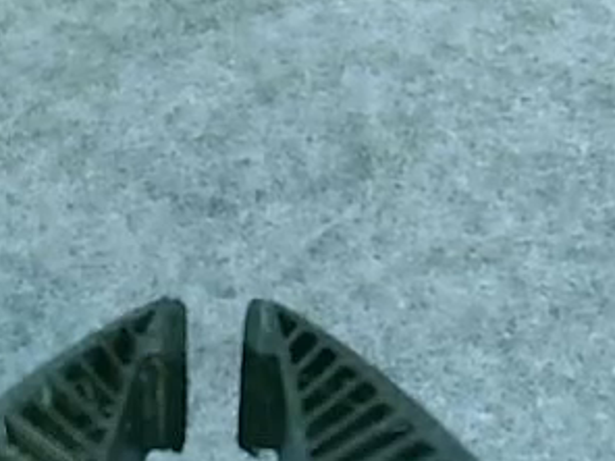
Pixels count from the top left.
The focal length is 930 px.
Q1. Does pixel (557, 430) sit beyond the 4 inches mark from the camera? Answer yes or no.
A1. Yes.

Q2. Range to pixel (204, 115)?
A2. 7.3 inches.

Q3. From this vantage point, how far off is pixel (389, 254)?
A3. 7.0 inches.

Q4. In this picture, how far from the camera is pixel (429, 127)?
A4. 7.4 inches.

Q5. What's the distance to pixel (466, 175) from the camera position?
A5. 7.2 inches.

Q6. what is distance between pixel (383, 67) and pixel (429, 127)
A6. 0.6 inches.

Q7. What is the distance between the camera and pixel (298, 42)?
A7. 7.6 inches.

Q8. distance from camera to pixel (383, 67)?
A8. 7.5 inches.

